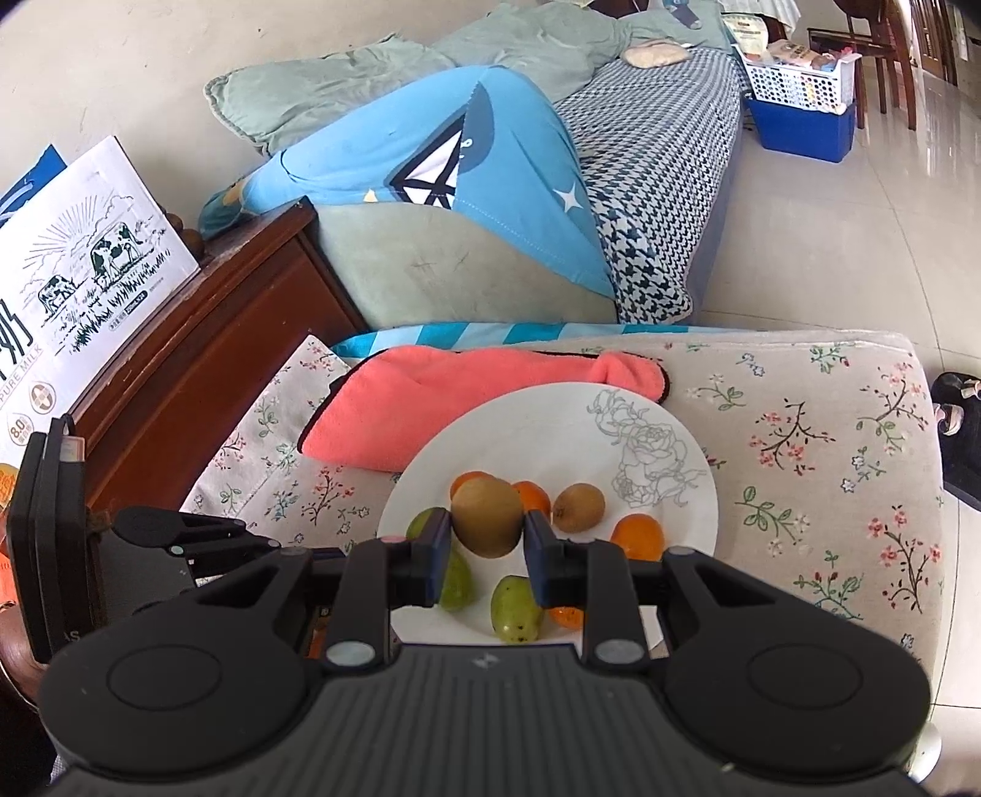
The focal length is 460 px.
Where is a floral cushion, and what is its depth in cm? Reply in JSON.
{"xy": [815, 430], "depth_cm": 22.9}
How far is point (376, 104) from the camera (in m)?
0.34
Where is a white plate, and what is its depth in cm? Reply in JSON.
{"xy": [560, 435], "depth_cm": 30.0}
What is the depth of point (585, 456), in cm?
28.3
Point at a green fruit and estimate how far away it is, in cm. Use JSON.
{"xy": [458, 582], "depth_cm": 23.2}
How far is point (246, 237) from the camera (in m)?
0.43
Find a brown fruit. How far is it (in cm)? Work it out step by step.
Position in the image: (577, 510)
Opposite edges: (552, 508), (604, 508)
Size in pixels = 604 - 552 = 52 px
Real size: about 2.8 cm
Distance from the camera = focal length * real size / size in pixels = 460 * 2.8 / 52 = 24.8 cm
